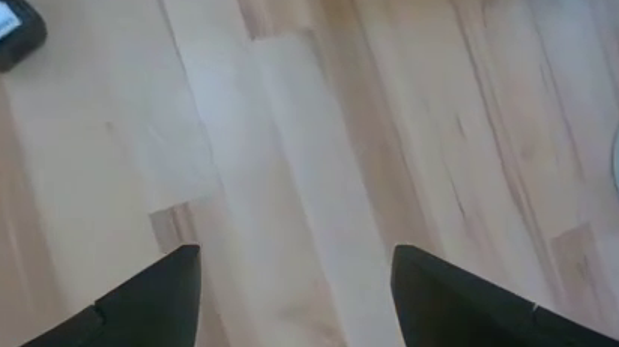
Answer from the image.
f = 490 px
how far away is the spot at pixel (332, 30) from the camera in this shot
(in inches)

I'd say 12.4 inches.

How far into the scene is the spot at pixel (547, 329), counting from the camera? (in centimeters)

Around 7.1 centimeters.

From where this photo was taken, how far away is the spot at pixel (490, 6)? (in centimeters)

The camera is 37.3 centimeters from the spot at pixel (490, 6).

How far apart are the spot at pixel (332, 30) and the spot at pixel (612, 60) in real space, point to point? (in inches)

Around 9.8 inches.

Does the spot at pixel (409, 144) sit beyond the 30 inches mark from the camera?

nope

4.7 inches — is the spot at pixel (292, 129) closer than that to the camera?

nope

